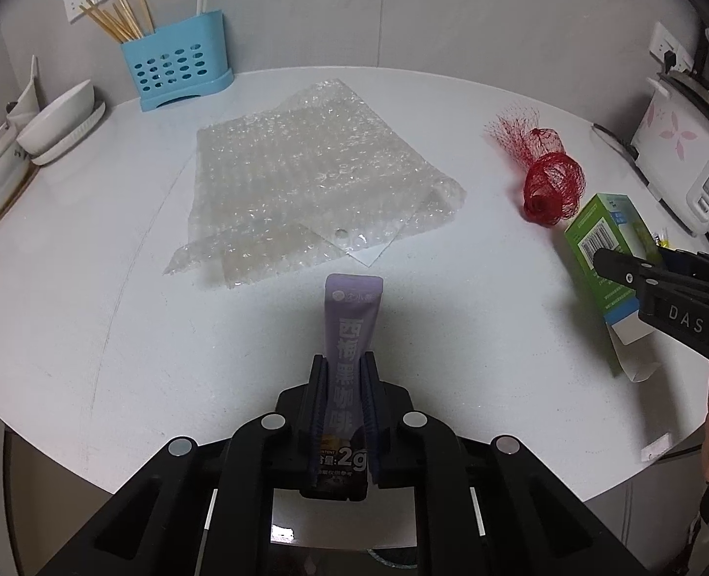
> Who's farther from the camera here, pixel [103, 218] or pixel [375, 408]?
pixel [103, 218]
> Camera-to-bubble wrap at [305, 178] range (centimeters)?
21.8
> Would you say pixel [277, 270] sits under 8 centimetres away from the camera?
nope
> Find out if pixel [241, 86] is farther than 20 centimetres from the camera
yep
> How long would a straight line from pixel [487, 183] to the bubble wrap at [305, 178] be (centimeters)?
15.7
